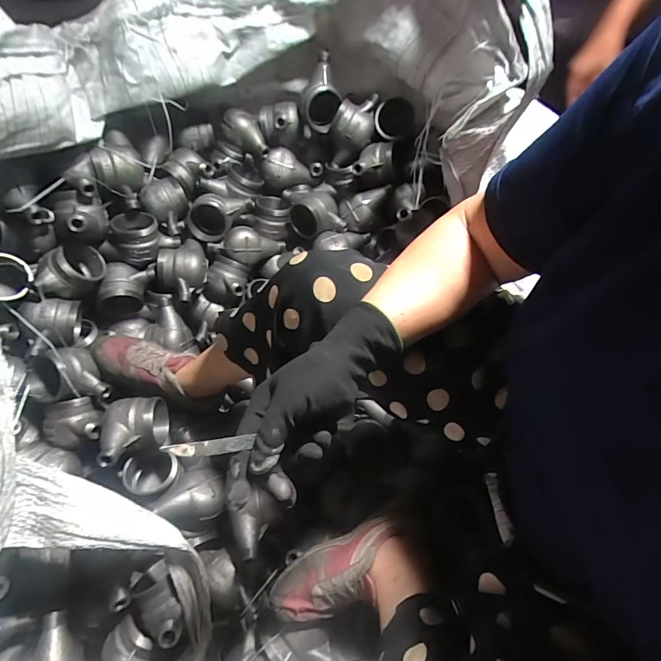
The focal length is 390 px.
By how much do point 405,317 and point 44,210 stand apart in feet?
1.96

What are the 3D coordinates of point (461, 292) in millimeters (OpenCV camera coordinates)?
(123, -35, 364)

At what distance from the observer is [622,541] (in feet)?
1.02

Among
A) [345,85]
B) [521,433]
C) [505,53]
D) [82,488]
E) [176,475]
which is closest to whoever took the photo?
[521,433]

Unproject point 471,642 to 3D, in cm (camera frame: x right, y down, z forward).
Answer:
(12.3, 27.1, 33.7)

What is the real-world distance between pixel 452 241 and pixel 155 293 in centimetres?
59.9

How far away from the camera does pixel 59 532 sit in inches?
16.71

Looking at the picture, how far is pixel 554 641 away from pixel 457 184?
54.5cm

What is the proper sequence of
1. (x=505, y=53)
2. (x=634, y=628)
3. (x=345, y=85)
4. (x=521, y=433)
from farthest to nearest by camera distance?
1. (x=345, y=85)
2. (x=505, y=53)
3. (x=521, y=433)
4. (x=634, y=628)

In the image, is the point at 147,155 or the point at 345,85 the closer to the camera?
the point at 147,155

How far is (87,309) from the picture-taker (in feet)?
2.35

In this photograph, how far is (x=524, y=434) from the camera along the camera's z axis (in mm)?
395

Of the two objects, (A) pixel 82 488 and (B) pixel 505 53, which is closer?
(A) pixel 82 488

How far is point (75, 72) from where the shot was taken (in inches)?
23.19

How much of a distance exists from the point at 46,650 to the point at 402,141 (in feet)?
3.12

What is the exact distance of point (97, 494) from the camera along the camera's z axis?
1.492 ft

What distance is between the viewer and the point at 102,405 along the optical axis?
686 millimetres

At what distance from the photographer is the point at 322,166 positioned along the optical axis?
2.823 feet

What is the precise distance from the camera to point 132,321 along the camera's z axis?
2.482 feet

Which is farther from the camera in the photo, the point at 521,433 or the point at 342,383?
the point at 521,433

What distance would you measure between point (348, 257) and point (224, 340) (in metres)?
0.22

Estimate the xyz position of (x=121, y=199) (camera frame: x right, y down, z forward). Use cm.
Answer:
(-37.3, -23.3, 69.3)

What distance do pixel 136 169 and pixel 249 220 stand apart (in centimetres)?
22.9
